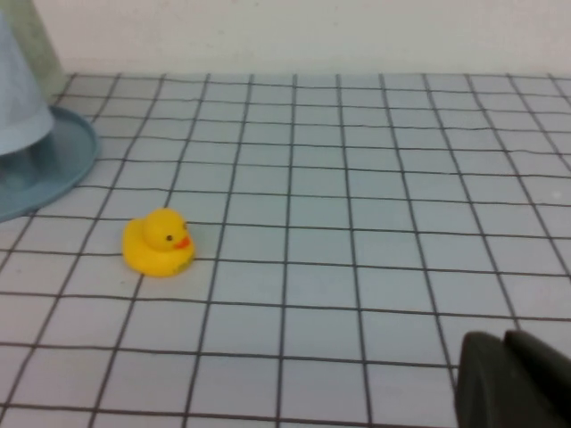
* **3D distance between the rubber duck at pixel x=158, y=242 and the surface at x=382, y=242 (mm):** 150
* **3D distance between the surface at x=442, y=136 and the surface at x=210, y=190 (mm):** 212
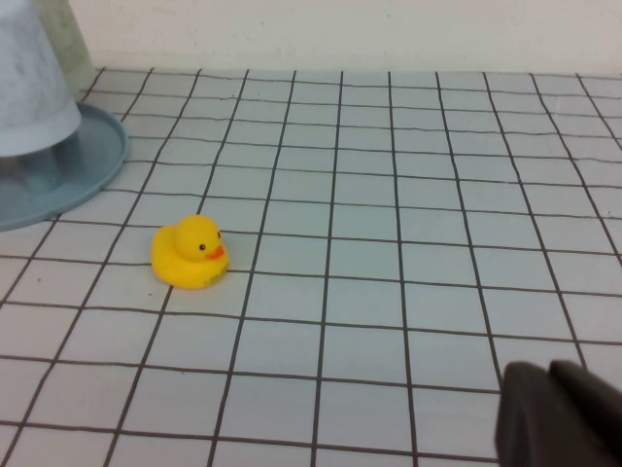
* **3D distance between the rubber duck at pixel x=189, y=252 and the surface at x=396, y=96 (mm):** 276
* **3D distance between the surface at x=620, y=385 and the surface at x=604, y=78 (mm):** 361
